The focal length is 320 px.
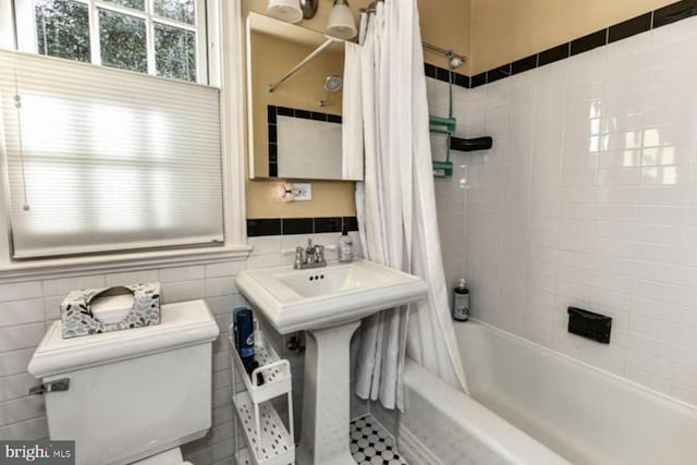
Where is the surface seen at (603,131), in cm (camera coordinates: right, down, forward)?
(108, -43, 135)

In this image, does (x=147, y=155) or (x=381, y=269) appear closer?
(x=147, y=155)

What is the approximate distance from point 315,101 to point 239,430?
1481 millimetres

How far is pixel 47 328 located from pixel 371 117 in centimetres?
141

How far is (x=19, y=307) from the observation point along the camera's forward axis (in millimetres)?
982

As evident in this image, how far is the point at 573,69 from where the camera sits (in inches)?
56.6

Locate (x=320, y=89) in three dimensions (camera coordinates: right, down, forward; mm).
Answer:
(-126, -650, 1451)

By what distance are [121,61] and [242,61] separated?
41cm

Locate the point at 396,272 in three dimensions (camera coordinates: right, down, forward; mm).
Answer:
(197, 163, 1292)

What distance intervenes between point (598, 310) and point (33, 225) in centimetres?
216

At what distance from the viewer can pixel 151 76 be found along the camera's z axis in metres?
1.13

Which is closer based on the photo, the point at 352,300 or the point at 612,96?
the point at 352,300

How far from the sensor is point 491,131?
1.82m

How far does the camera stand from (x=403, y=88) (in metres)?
1.26

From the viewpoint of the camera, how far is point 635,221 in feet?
4.17

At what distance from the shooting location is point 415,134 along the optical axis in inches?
51.1

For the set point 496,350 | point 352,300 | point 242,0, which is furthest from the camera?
point 496,350

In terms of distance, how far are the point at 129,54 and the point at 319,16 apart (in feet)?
2.62

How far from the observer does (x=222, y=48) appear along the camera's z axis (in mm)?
1230

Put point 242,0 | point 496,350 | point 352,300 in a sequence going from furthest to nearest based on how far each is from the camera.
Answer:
point 496,350 → point 242,0 → point 352,300

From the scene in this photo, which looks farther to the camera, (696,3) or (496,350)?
(496,350)

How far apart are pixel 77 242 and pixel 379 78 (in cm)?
129

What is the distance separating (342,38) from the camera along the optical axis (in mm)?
1457
